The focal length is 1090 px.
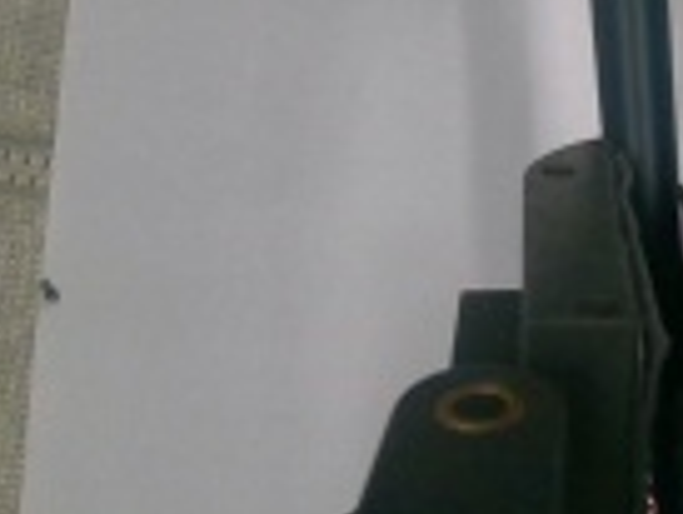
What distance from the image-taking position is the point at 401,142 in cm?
14.8

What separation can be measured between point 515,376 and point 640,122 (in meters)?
0.033

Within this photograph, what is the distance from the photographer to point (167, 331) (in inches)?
6.03

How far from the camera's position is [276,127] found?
0.154 m

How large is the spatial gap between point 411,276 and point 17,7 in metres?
0.102

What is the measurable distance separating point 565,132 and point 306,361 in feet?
0.149

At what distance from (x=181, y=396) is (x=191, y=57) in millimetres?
48

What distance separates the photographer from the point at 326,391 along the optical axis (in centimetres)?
14.5

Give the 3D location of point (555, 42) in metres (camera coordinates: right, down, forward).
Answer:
(0.029, -0.029, 0.144)

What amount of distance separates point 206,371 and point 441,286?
0.108 ft

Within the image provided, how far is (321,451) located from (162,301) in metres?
0.031

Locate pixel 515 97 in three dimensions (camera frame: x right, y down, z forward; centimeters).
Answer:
(2.4, -2.2, 14.4)

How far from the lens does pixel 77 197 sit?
161 mm

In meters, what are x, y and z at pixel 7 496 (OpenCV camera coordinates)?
(-0.049, 0.036, 0.180)

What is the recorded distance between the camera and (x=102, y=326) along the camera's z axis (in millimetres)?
157

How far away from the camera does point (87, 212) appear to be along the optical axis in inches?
6.32

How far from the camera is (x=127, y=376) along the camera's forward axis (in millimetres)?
154

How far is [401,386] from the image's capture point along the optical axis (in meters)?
0.142
